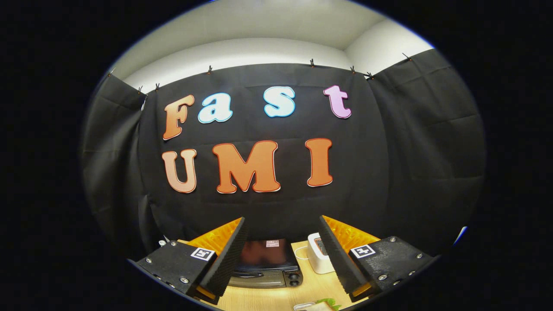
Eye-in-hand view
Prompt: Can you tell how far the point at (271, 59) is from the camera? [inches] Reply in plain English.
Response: I'd say 32.3 inches.

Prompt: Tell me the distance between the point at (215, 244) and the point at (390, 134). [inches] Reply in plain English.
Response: My estimate is 43.5 inches.

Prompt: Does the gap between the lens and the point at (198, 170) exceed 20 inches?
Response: Yes

